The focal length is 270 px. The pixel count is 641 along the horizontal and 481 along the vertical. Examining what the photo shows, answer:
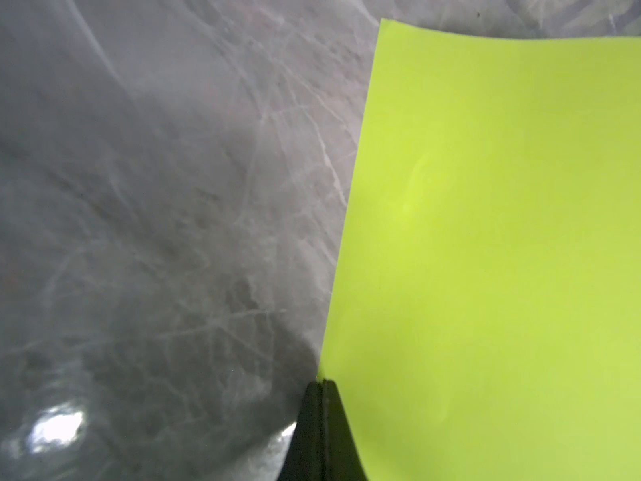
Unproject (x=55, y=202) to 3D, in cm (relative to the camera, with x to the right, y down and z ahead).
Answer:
(-6.0, -0.8, 6.2)

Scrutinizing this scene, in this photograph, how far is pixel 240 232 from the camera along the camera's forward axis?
0.259 ft

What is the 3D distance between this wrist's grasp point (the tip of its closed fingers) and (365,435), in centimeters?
2.2

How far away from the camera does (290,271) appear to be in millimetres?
86

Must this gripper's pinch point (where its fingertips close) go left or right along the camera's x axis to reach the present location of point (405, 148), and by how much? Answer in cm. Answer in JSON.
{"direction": "right", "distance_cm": 3.0}

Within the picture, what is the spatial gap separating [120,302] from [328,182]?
6.5 cm

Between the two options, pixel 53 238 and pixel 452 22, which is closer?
pixel 53 238

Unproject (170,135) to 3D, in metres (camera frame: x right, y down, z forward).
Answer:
(-0.039, -0.026, 0.071)

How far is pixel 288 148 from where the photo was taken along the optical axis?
0.275 ft

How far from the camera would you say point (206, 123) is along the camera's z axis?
74mm

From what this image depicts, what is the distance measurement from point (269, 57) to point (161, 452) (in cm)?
10.9

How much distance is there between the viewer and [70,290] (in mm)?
64

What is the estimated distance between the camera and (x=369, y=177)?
9.7 cm

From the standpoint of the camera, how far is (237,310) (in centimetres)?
8.0

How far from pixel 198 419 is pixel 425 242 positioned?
9.1 centimetres

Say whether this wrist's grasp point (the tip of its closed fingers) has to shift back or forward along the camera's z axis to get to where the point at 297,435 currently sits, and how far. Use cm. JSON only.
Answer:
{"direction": "back", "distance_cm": 2.6}

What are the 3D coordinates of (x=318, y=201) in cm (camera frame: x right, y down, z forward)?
(-0.1, -1.2, 8.8)

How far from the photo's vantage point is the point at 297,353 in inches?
3.47

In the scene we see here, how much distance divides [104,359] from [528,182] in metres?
0.144

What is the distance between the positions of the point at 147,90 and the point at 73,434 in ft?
0.265

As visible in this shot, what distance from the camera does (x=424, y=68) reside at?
0.100 m

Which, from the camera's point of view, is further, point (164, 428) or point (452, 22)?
point (452, 22)

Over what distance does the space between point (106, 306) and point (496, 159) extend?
131 mm

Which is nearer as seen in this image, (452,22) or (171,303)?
(171,303)

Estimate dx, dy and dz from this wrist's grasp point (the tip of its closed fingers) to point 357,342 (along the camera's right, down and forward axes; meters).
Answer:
(0.012, -0.016, 0.002)
